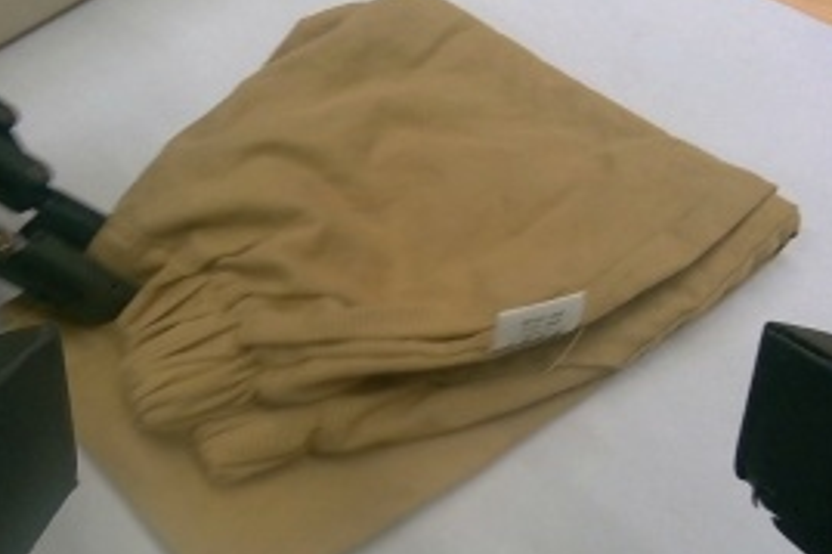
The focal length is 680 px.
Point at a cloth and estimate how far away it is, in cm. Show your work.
Pixel: (419, 236)
Edge pixels: (94, 457), (600, 97)
Apparent size = √((600 − 94)² + (457 − 97)²) = 621 px
Actual size ≈ 22.5 cm
Distance = focal length × actual size ÷ apparent size = 680 × 22.5 ÷ 621 = 24.6 cm
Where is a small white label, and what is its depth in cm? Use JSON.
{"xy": [527, 326], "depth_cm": 18.0}
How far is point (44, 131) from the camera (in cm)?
29.4
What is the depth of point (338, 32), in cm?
26.2
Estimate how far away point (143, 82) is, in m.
0.306
